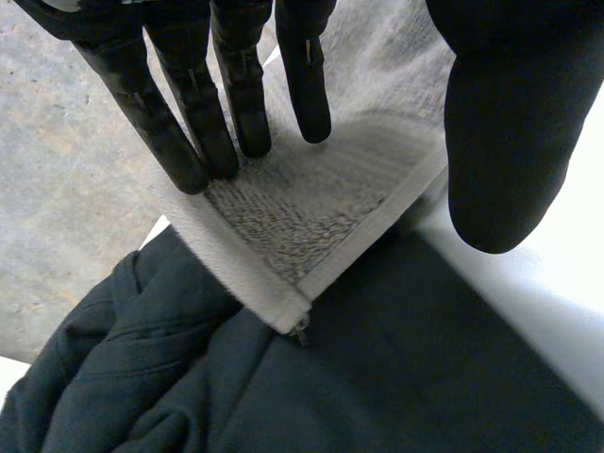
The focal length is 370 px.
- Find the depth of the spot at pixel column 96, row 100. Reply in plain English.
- Looking through the camera, the spot at pixel column 96, row 100 is about 17.9 inches away.
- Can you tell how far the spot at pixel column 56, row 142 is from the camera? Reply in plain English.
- In camera coordinates, the spot at pixel column 56, row 142 has a depth of 17.4 inches.
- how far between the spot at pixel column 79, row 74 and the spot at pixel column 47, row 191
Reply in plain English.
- The spot at pixel column 47, row 191 lies at a distance from the spot at pixel column 79, row 74 of about 5.8 inches.
